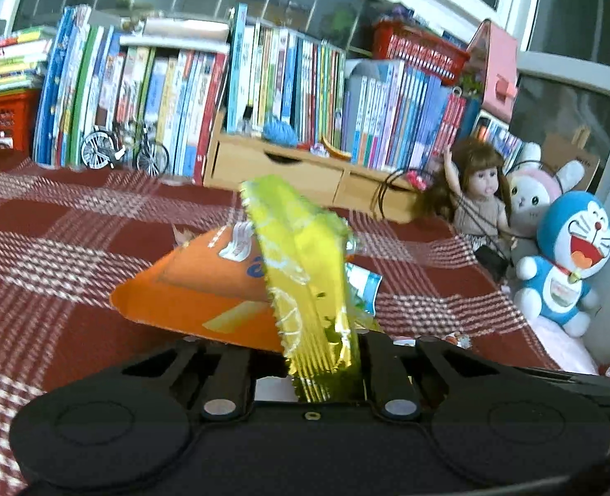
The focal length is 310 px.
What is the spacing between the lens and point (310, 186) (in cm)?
54.4

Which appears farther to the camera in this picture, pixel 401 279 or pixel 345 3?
pixel 345 3

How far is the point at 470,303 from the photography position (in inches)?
14.45

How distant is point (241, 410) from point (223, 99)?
0.514 meters

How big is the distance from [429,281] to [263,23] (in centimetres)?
50.7

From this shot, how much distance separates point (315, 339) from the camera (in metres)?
0.080

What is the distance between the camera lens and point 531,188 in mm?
483

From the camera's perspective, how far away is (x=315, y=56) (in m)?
0.486

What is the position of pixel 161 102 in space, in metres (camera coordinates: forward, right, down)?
(0.452, -0.251, -0.250)

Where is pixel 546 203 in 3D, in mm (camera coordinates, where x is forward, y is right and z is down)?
(453, 462, -83)

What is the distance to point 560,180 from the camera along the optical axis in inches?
18.08

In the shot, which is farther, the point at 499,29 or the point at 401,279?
the point at 499,29

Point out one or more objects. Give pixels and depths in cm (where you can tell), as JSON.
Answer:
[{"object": "red checked cloth", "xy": [66, 239], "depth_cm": 24.6}, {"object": "orange wrapper", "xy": [198, 288]}, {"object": "yellow-green foil wrapper", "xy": [301, 271]}]

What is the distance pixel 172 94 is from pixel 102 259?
338 mm

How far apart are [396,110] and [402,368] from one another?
1.845ft

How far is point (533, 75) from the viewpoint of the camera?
55.4 centimetres

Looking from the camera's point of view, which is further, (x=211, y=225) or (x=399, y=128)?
(x=399, y=128)

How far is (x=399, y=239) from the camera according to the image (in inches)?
19.65
